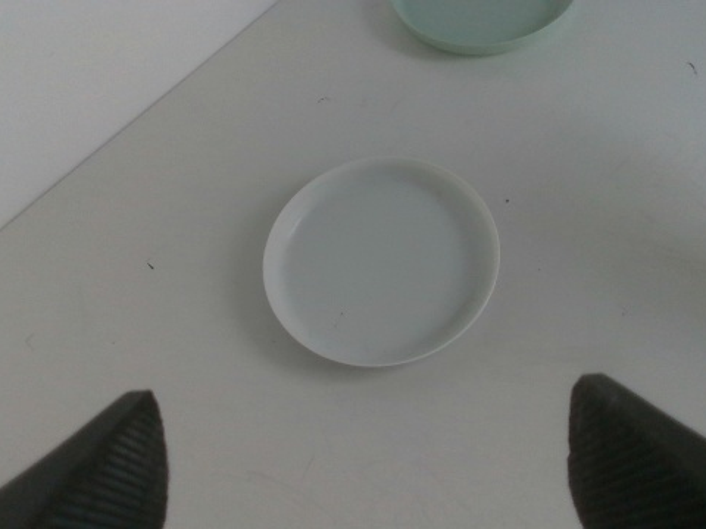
deeper of the surface at (383, 28) and the surface at (521, 307): The surface at (383, 28).
the surface at (415, 372) distance from lens: 19.6 in.
measured depth of the surface at (680, 131): 22.4 in.
depth of the surface at (405, 438): 18.6 in.
camera-to-surface at (200, 55) distance: 26.2 in.
straight-line distance the surface at (415, 372) to the surface at (680, 131): 12.2 in.
the surface at (186, 434) depth value: 19.8 in.
